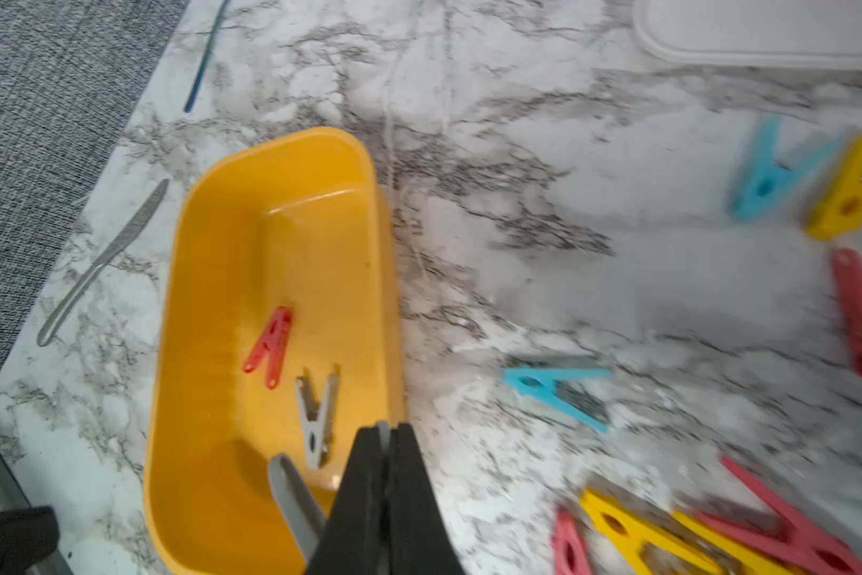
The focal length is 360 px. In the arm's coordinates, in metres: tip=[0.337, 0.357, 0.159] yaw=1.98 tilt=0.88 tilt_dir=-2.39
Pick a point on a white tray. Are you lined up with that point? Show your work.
White tray: at (738, 0)
Where the gripper would land if lowered straight down: (471, 416)
Offset right in the image ≈ 0.183 m
Offset up in the image ≈ 0.228 m
Image right, in the arm's axes = (cos(yaw), sin(yaw)) = (cos(1.98), sin(1.98)) = (-0.398, 0.917)
Image up, in the arm's axes = (-sin(yaw), cos(yaw)) = (-0.917, -0.398)
Move = offset right · image right + offset up · image up = 0.183 · (-0.398, 0.917) + 0.228 · (-0.917, -0.398) = (-0.282, 0.077) m
New position = tip + move = (0.337, 0.357) + (-0.282, 0.077) = (0.055, 0.434) m
Length of the move = √((-0.282)² + 0.077²) = 0.292 m
Lined up (within 0.02 m)? 0.292 ≥ 0.02, so no
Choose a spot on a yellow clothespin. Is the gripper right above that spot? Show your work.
Yellow clothespin: at (628, 531)
Where the gripper would land if lowered straight down: (471, 416)
Offset right in the image ≈ 0.073 m
Offset up in the image ≈ -0.045 m
Image right, in the arm's axes = (cos(yaw), sin(yaw)) = (cos(1.98), sin(1.98)) = (-0.398, 0.917)
Image up, in the arm's axes = (-sin(yaw), cos(yaw)) = (-0.917, -0.398)
Move = offset right · image right + offset up · image up = 0.073 · (-0.398, 0.917) + (-0.045) · (-0.917, -0.398) = (0.012, 0.085) m
New position = tip + move = (0.337, 0.357) + (0.012, 0.085) = (0.349, 0.442) m
Length of the move = √(0.012² + 0.085²) = 0.086 m
Lined up (within 0.02 m)? 0.086 ≥ 0.02, so no
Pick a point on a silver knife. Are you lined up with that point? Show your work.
Silver knife: at (146, 210)
Where the gripper would land if lowered straight down: (471, 416)
Offset right in the image ≈ -0.338 m
Offset up in the image ≈ 0.183 m
Image right, in the arm's axes = (cos(yaw), sin(yaw)) = (cos(1.98), sin(1.98)) = (-0.398, 0.917)
Image up, in the arm's axes = (-sin(yaw), cos(yaw)) = (-0.917, -0.398)
Move = offset right · image right + offset up · image up = -0.338 · (-0.398, 0.917) + 0.183 · (-0.917, -0.398) = (-0.033, -0.383) m
New position = tip + move = (0.337, 0.357) + (-0.033, -0.383) = (0.304, -0.026) m
Length of the move = √((-0.033)² + (-0.383)²) = 0.384 m
Lined up (within 0.02 m)? 0.384 ≥ 0.02, so no
